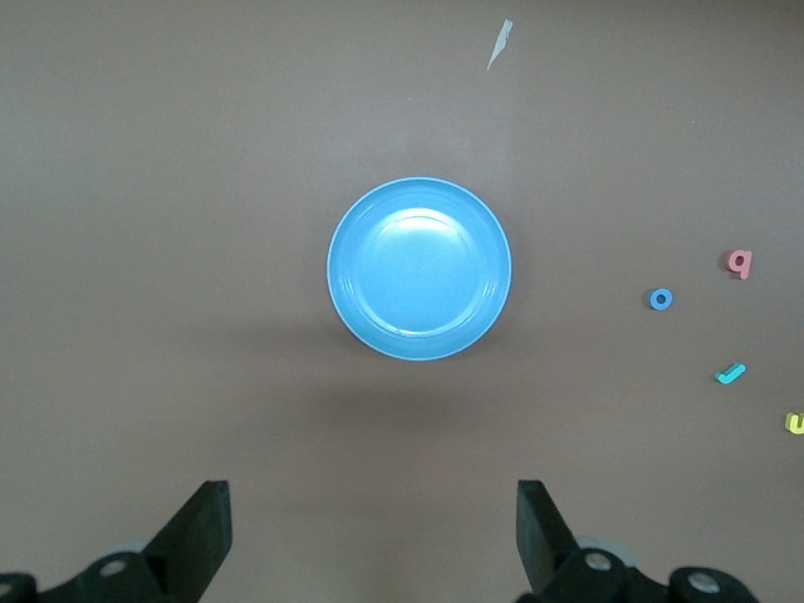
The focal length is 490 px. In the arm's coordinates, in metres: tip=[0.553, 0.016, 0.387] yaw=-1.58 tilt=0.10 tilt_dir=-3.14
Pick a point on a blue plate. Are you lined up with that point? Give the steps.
Blue plate: pixel (420, 254)
Going straight down, the gripper lands at: (396, 298)
Gap right in the picture ≈ 0.028 m
Gap up in the picture ≈ 0.048 m
Picture right, in the arm's axes = (cos(yaw), sin(yaw)) = (cos(-1.58), sin(-1.58)) = (-0.009, -1.000)
Picture up, in the arm's axes = (-sin(yaw), cos(yaw)) = (1.000, -0.009)
Move = gap right · picture right + gap up · picture up = 0.028 · (-0.009, -1.000) + 0.048 · (1.000, -0.009) = (0.048, -0.028) m
New position = tip + move = (0.553, 0.016) + (0.048, -0.028) = (0.601, -0.012) m
Length of the move = √(0.048² + (-0.028)²) = 0.056 m
Lined up (within 0.02 m)? 0.056 ≥ 0.02, so no
